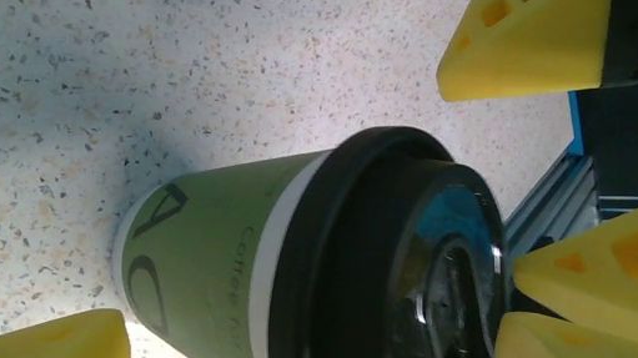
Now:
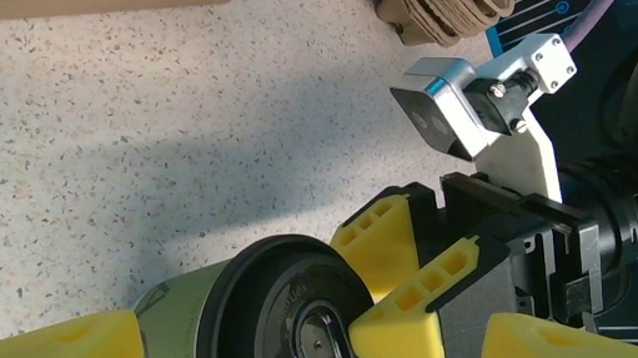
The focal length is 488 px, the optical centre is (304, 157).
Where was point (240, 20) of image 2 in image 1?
out of view
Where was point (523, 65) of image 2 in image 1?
moved
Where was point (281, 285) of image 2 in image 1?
moved
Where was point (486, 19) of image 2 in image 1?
out of view
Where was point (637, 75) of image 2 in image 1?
moved
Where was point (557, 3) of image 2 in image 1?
out of view
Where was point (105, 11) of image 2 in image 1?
out of view
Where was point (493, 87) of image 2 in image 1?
moved
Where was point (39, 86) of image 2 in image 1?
out of view
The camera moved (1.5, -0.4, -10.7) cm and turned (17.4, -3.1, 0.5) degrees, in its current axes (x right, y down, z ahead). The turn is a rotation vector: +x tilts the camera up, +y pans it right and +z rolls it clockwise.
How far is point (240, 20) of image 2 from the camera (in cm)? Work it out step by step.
Match in image 1: out of view, so can't triangulate
Estimated depth ≈ 37.1 cm
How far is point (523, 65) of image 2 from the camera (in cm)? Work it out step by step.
Match in image 1: it moved, so can't triangulate
Estimated depth ≈ 19.2 cm
